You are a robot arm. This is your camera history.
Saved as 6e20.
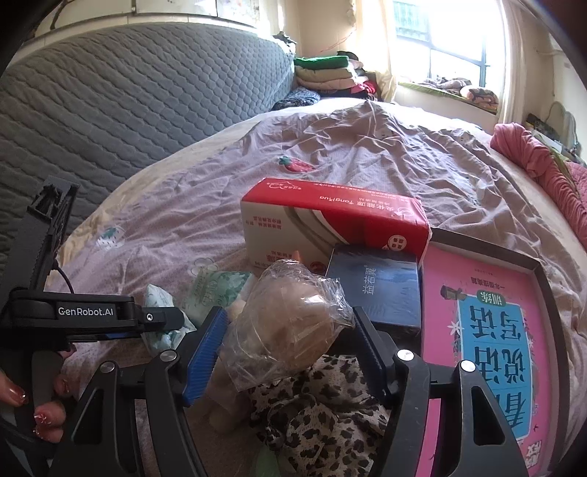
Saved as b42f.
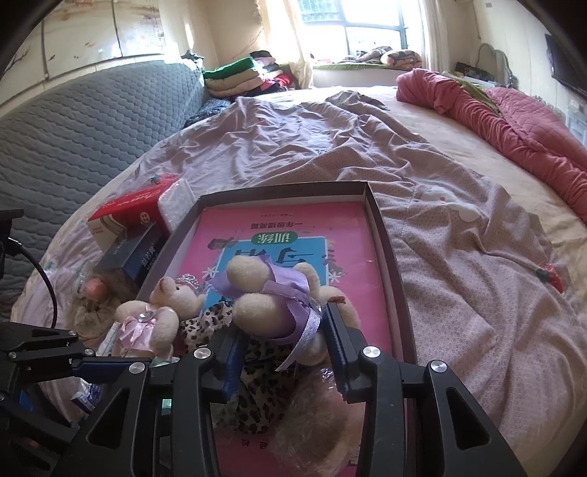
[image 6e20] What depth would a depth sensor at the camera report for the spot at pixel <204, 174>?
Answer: 43.4 cm
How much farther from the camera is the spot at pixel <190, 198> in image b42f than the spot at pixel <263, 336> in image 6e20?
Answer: 18.5 cm
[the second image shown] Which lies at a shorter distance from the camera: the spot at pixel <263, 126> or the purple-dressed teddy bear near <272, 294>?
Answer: the purple-dressed teddy bear near <272, 294>
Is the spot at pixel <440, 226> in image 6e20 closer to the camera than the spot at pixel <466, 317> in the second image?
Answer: nope
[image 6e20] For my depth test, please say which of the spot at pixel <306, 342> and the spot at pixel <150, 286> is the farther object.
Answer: the spot at pixel <150, 286>
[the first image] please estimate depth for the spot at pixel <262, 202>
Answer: 20.6 cm
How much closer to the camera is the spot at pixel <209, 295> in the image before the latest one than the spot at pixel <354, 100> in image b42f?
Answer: 41.4 cm
